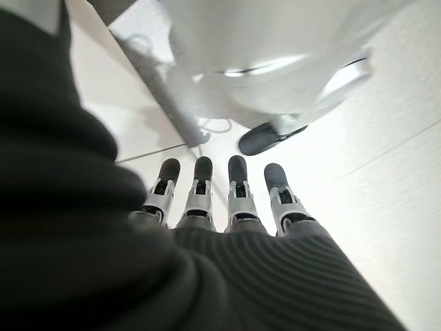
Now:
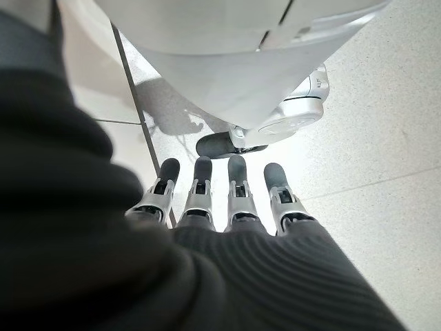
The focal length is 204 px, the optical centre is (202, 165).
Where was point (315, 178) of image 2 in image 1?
[372, 138]
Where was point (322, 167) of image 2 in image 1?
[374, 124]
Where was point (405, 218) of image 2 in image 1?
out of view
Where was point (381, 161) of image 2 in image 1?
[435, 98]
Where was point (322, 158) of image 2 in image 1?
[372, 115]
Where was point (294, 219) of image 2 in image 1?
on the gripper
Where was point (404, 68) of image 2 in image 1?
out of view
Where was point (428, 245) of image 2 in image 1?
out of view
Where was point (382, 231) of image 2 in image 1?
out of view
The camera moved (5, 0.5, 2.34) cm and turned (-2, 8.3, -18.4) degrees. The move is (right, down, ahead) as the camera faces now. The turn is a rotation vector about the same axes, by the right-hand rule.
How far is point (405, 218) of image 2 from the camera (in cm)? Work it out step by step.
In image 1: out of view, so can't triangulate
Depth by eye ≈ 51.9 cm
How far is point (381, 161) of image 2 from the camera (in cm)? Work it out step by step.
In image 1: (435, 98)
Lens distortion: too large to triangulate
Depth by eye ≈ 51.7 cm
